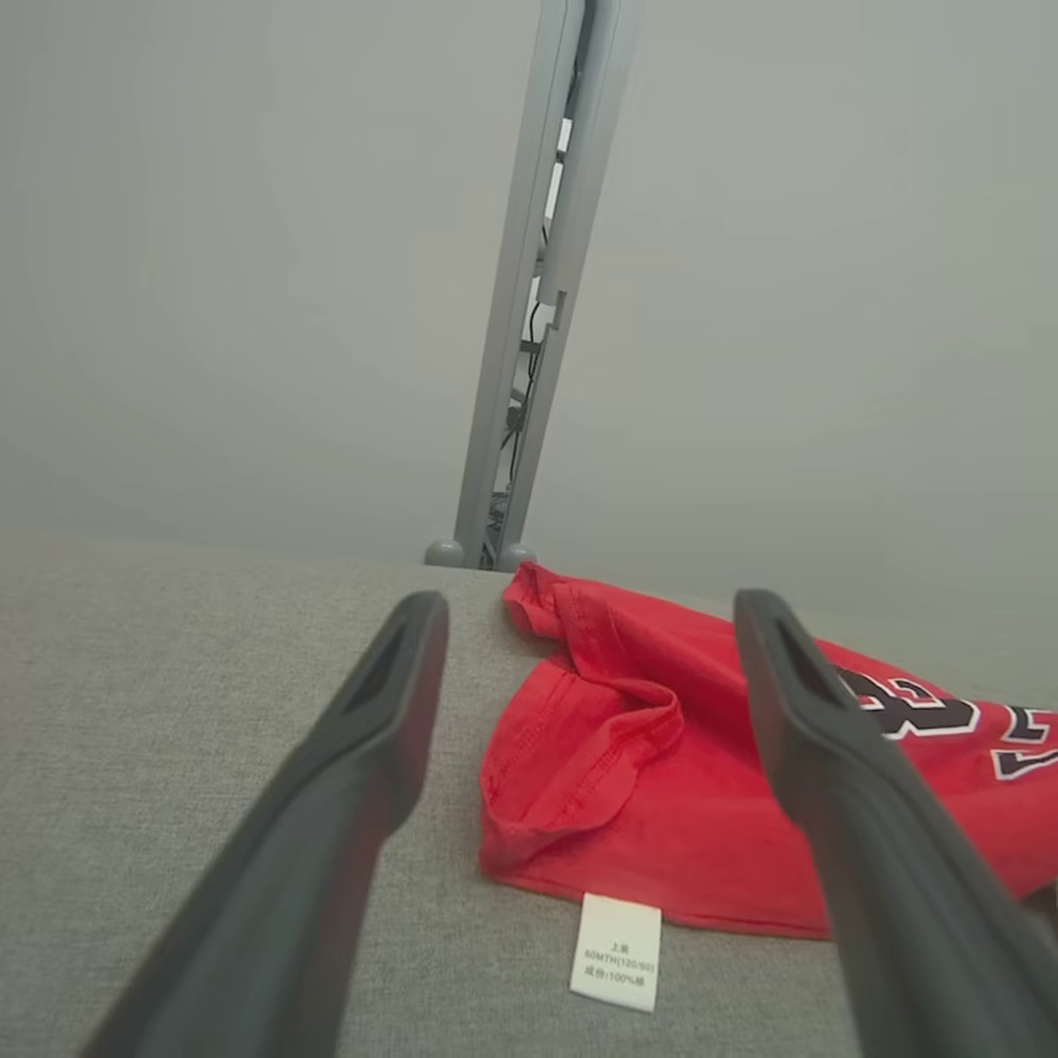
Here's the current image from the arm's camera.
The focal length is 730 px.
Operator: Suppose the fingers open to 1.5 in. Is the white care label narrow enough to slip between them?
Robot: Yes.
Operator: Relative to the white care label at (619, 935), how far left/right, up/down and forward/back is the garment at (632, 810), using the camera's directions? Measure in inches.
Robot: right by 0.2, then up by 0.9, then forward by 1.6
